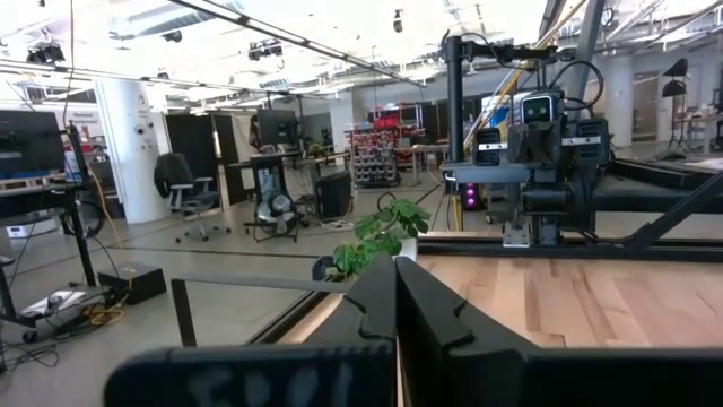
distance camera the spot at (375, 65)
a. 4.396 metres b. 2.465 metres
a
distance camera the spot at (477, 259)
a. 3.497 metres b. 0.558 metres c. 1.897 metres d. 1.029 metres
b
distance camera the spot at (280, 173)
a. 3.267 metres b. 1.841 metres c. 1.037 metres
a
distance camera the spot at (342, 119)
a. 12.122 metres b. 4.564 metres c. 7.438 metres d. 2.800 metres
b
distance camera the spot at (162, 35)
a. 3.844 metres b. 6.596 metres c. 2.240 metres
a
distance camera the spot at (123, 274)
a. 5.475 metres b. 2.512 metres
b
